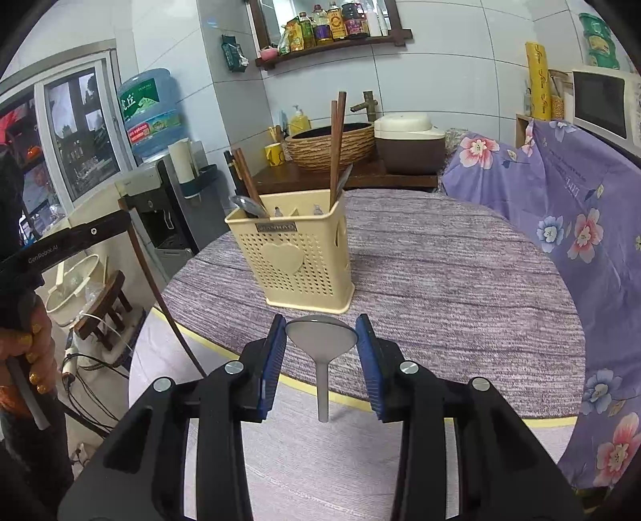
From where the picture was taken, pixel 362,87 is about 37.2 inches away.
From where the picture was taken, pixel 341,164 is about 32.8 inches away.
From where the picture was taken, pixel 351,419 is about 8.4 inches away.
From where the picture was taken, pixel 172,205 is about 33.0 inches away.
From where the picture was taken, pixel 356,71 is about 35.4 inches away.
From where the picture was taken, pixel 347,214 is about 22.0 inches away.
